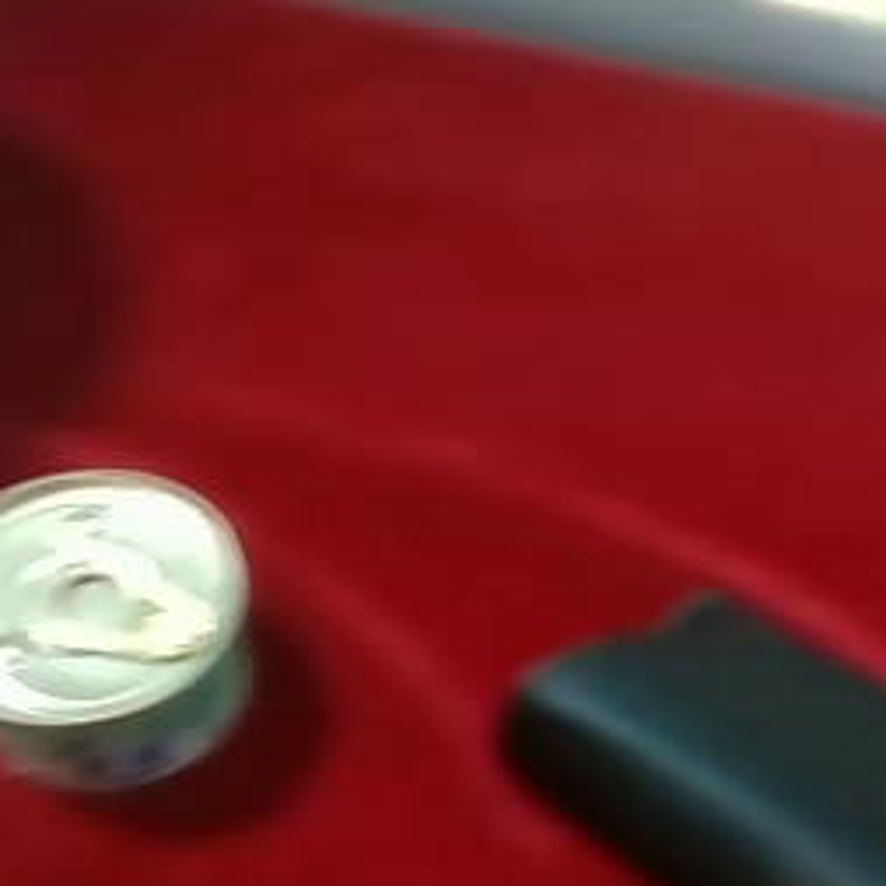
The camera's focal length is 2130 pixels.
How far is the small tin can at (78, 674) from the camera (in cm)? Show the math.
Real span ≈ 7.0 cm
Edge pixels: (78, 474), (78, 786)
Span in pixels = 786 - 474 = 312 px
Distance = focal length * real span / span in pixels = 2130 * 7.0 / 312 = 47.8 cm
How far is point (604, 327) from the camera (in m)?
0.563
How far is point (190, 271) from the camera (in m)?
0.561
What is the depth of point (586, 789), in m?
0.465
